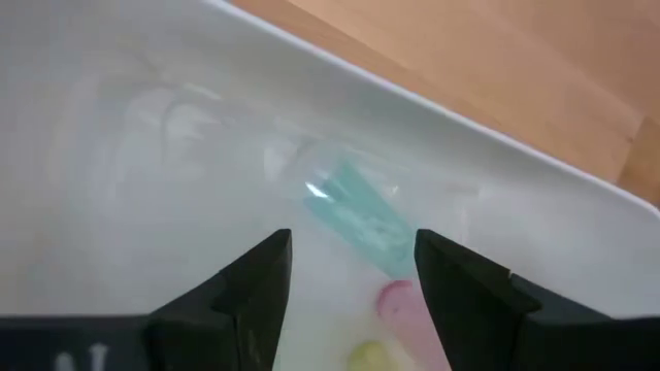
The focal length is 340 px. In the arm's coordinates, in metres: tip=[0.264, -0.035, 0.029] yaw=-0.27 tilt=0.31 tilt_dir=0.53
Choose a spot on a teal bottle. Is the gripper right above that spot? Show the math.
Teal bottle: at (361, 218)
Where the gripper would land: (332, 212)
Gap right in the picture: about 0.013 m
Gap up in the picture: about -0.004 m
Picture right, in the arm's axes = (cos(yaw), sin(yaw)) = (cos(-0.27), sin(-0.27)) = (0.964, -0.267)
Picture up, in the arm's axes = (-sin(yaw), cos(yaw)) = (0.267, 0.964)
Move = gap right * picture right + gap up * picture up = 0.013 * (0.964, -0.267) + (-0.004) * (0.267, 0.964) = (0.011, -0.007) m
New position = tip + move = (0.264, -0.035) + (0.011, -0.007) = (0.275, -0.042) m
Length of the move = sqrt(0.011^2 + (-0.007)^2) = 0.013 m
Lined up (within 0.02 m)? 0.013 < 0.02, so yes
